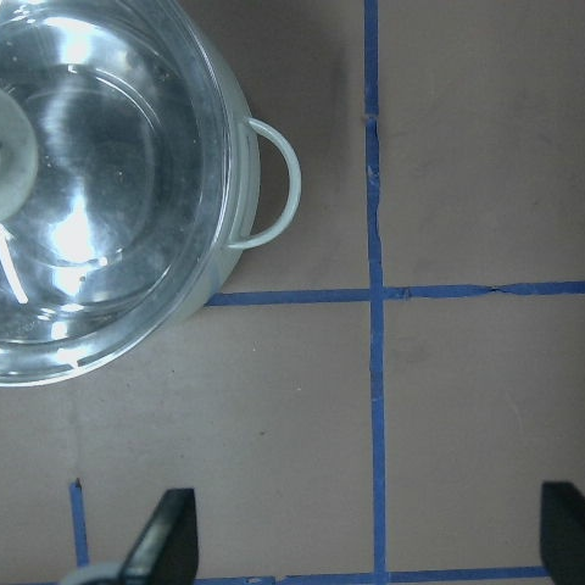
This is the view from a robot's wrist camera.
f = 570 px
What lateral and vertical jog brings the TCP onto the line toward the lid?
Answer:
left 168 mm, up 138 mm
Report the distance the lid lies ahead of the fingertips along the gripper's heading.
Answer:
about 219 mm
